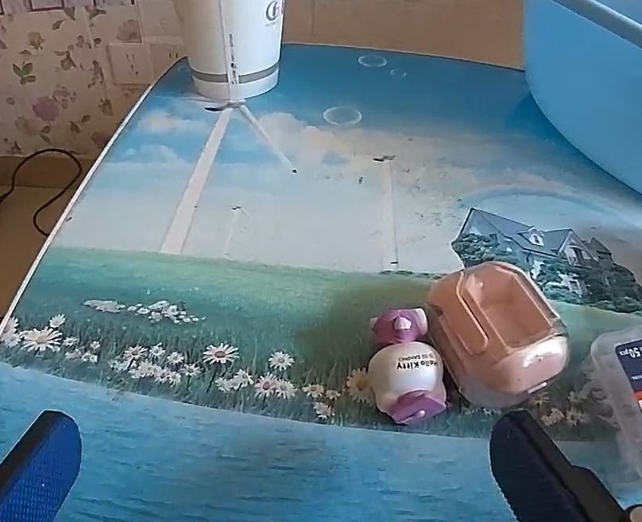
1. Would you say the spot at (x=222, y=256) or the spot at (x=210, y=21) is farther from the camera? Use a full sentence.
Of the spot at (x=222, y=256) and the spot at (x=210, y=21), the camera is farther from the spot at (x=210, y=21).
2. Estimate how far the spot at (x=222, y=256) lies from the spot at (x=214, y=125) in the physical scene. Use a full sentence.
Measured point to point, the spot at (x=214, y=125) and the spot at (x=222, y=256) are 9.9 cm apart.
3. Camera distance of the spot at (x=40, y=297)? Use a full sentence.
In camera coordinates, the spot at (x=40, y=297) has a depth of 17.2 cm.
